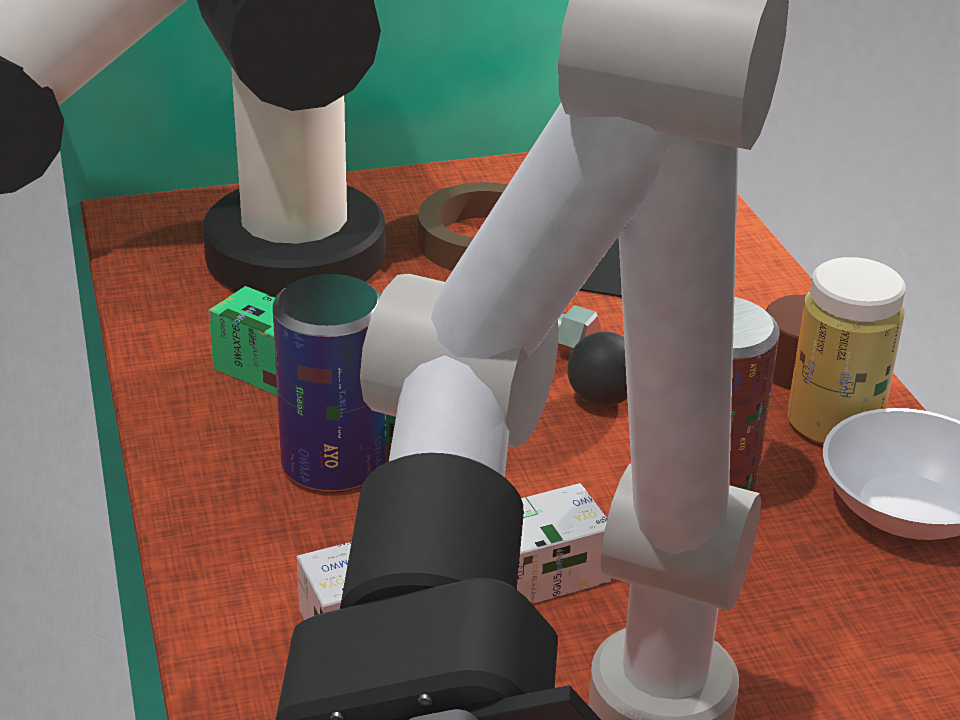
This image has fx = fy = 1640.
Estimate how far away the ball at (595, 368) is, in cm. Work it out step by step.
Physical size ~ 4.7 cm
Endpoints: (594, 333), (598, 405)
Size in the image = sqrt((598 - 594)**2 + (405 - 333)**2) = 72 px
Depth = focal length * physical size / size in the image = 1640 * 4.7 / 72 = 107.1 cm
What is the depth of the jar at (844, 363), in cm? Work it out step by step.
Physical size ~ 10.8 cm
Endpoints: (834, 426), (862, 258)
Size in the image = sqrt((862 - 834)**2 + (426 - 258)**2) = 170 px
Depth = focal length * physical size / size in the image = 1640 * 10.8 / 170 = 104.2 cm
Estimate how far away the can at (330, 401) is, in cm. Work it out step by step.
Physical size ~ 13.3 cm
Endpoints: (325, 274), (334, 491)
Size in the image = sqrt((334 - 325)**2 + (491 - 274)**2) = 217 px
Depth = focal length * physical size / size in the image = 1640 * 13.3 / 217 = 100.5 cm
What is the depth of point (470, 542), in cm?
56.8
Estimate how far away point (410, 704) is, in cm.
53.4
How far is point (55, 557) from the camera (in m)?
2.140
